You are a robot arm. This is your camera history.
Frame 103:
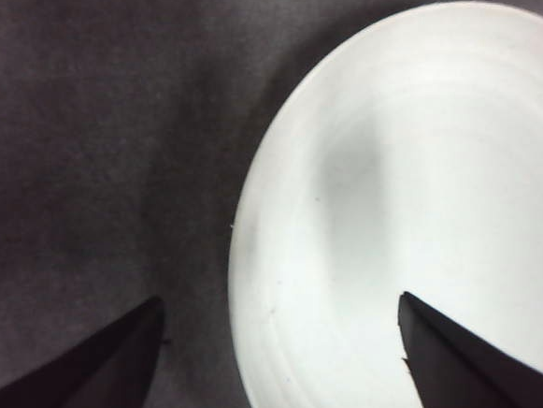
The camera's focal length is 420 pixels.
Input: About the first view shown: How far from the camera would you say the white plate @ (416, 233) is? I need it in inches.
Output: 7.1 inches
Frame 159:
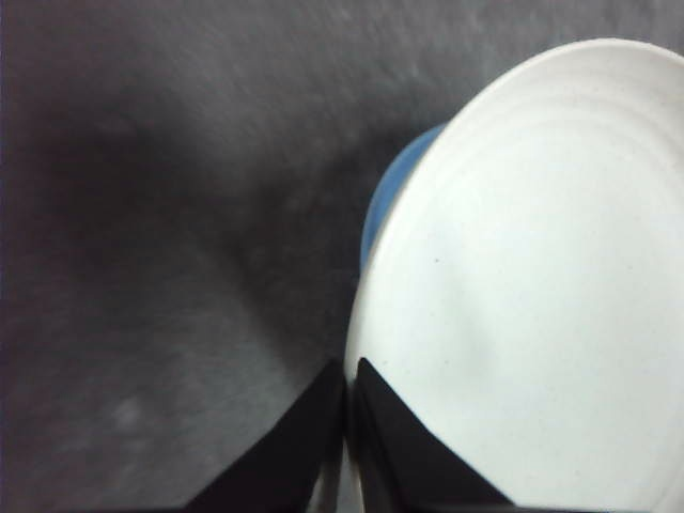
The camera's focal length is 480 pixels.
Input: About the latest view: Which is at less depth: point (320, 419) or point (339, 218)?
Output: point (320, 419)
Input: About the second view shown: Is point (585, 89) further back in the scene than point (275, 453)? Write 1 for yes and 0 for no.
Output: 1
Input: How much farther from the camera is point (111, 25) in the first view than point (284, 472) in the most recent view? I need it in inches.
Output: 3.1 inches
